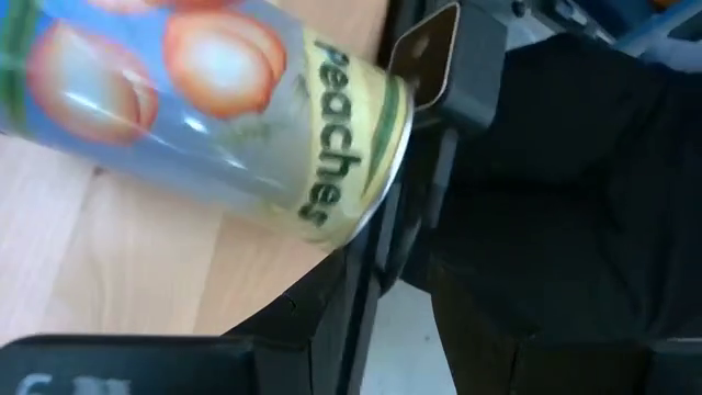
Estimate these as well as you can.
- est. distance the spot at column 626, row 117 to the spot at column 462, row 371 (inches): 17.9
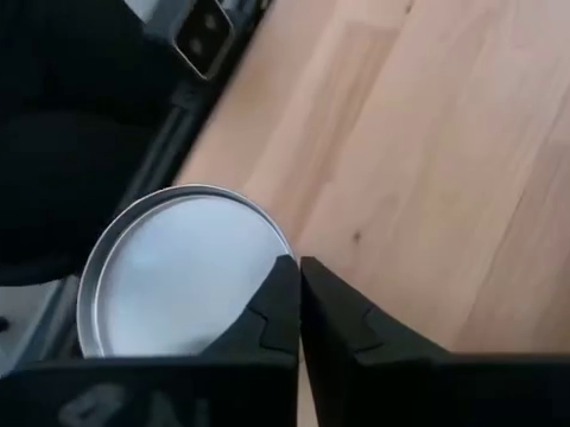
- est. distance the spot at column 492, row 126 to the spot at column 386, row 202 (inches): 2.7
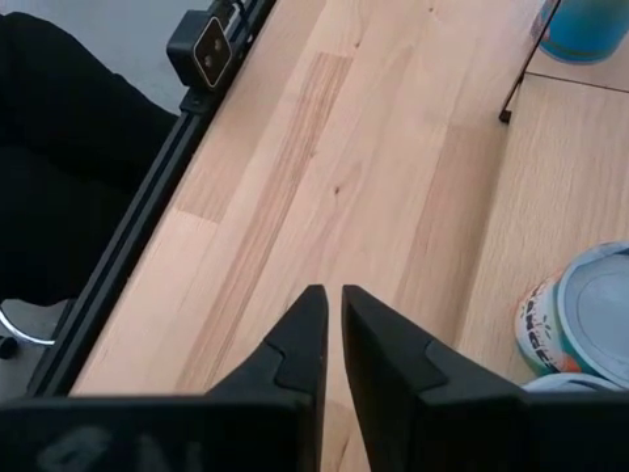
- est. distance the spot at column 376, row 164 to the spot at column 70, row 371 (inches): 10.6
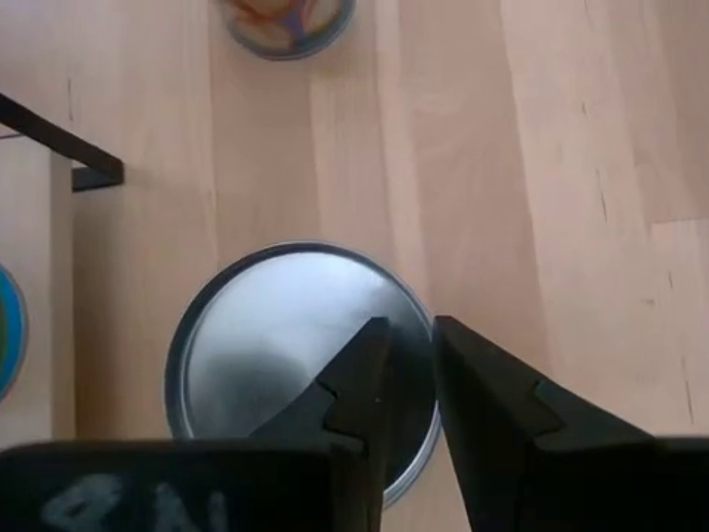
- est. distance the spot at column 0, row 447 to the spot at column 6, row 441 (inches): 0.1
